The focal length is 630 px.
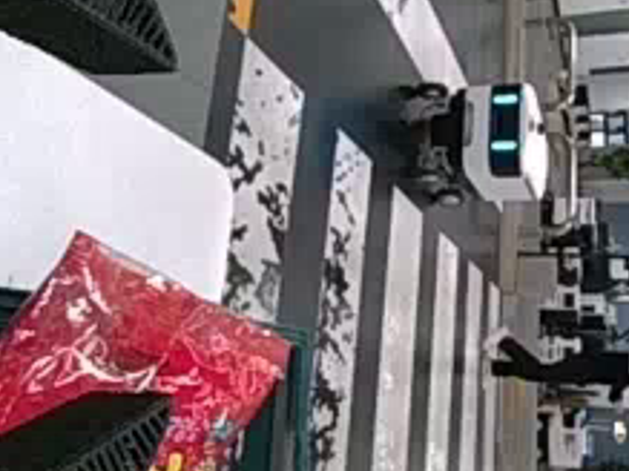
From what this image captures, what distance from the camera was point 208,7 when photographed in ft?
6.038

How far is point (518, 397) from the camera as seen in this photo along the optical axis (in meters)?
6.573

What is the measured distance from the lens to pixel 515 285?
624.3 cm

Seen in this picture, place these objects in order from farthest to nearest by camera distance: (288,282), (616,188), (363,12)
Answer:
(616,188) → (363,12) → (288,282)

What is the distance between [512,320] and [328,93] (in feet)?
15.867

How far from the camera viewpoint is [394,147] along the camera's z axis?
329.9cm

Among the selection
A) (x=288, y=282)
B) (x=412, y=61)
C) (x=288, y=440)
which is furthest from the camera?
(x=412, y=61)

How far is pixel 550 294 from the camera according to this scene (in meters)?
6.395

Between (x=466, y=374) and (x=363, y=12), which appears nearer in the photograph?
(x=363, y=12)

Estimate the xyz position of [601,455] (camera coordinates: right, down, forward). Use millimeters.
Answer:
(5736, 4409, 11769)

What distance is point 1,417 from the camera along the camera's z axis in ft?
0.867

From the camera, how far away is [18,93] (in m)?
0.432

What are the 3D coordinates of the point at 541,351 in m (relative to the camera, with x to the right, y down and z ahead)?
(3.121, 1.602, 8.220)

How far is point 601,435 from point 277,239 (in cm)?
1201.0

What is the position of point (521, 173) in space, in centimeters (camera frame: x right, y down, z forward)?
(113.7, -34.0, 329.8)

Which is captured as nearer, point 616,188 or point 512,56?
point 512,56

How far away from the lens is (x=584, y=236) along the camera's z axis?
8.247 m

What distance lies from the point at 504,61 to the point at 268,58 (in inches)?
198.98

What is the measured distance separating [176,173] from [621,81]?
46.045 ft

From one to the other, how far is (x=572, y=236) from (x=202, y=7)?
748.0cm

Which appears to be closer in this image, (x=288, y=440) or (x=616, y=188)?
(x=288, y=440)

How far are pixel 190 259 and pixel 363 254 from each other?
2.353 metres

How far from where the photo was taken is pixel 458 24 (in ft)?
15.215
